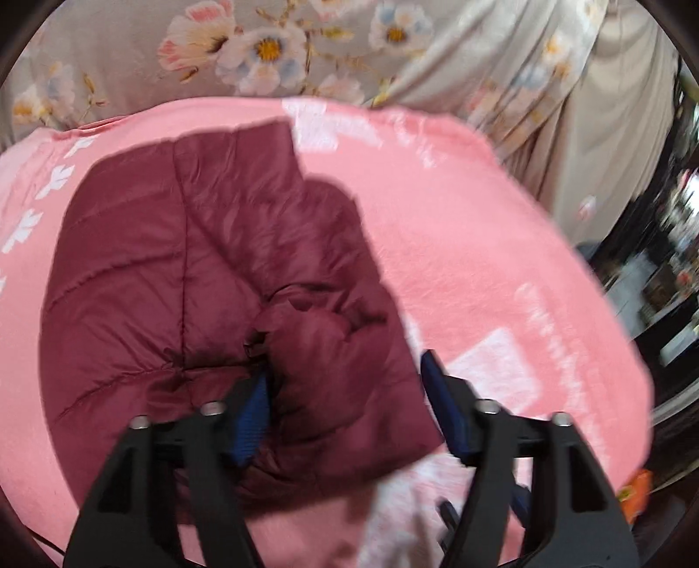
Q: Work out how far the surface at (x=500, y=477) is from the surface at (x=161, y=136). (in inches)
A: 23.9 in
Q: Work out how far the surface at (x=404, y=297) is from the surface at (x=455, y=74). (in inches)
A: 26.2 in
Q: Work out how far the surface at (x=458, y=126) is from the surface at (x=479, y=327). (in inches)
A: 25.1 in
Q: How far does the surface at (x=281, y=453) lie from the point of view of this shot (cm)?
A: 11.4 cm
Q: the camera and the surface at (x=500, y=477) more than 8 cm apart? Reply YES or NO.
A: NO
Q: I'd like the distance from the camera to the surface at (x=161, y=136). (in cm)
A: 36.6 cm
